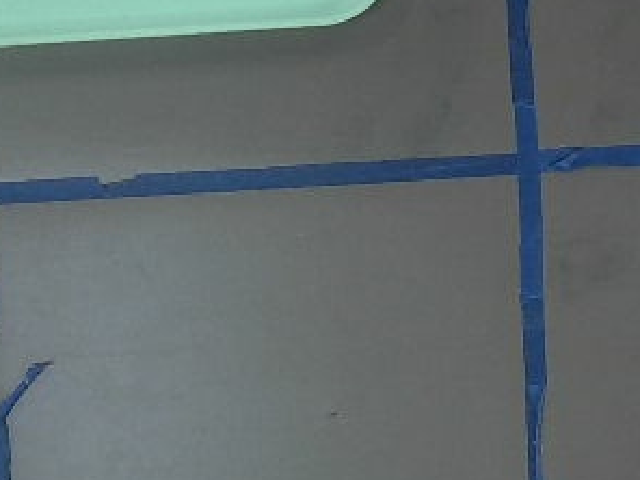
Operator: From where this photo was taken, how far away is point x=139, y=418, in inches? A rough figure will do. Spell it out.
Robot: Eighteen inches
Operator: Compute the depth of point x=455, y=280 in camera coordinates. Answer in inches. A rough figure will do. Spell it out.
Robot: Eighteen inches
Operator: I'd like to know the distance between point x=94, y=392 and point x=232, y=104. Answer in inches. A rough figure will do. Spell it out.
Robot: Six inches
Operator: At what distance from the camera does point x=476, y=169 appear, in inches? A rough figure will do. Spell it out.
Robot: Seventeen inches
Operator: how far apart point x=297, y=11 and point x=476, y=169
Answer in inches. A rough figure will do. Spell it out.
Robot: Four inches
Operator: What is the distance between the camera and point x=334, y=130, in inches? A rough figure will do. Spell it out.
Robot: Eighteen inches
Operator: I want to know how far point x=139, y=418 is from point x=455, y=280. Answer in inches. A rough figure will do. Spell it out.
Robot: Six inches
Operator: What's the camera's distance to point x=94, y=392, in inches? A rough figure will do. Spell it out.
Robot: Eighteen inches
